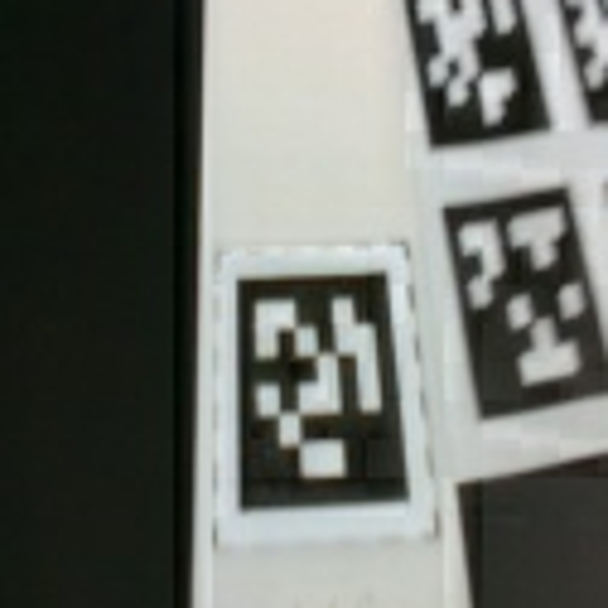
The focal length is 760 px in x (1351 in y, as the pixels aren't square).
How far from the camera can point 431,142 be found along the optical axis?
11.02 inches

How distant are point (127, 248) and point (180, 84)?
0.147ft

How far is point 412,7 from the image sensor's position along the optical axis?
0.302 m

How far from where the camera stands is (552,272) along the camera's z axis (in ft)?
0.876

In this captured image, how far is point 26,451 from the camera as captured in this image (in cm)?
22.3

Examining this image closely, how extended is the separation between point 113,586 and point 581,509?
0.467ft

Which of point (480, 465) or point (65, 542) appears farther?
point (480, 465)

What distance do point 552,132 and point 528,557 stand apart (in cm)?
10.1

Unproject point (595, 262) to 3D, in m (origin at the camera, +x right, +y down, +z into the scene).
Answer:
(0.103, -0.008, 0.270)

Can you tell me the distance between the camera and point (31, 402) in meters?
0.228

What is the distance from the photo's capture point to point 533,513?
0.775 ft

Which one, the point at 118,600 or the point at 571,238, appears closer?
the point at 118,600

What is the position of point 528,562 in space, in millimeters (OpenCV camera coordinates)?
(68, 44, 231)

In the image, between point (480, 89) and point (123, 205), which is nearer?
point (123, 205)

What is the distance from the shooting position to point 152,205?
256 millimetres

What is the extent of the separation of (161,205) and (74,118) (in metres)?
0.037

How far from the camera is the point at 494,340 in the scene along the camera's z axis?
25.5cm

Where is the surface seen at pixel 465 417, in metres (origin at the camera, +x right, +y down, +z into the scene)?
(0.052, 0.020, 0.244)

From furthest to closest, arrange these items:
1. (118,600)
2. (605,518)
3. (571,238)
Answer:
1. (571,238)
2. (605,518)
3. (118,600)

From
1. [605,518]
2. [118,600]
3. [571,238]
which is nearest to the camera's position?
[118,600]

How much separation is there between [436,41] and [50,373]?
0.527 ft

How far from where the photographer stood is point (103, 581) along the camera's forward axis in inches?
8.38
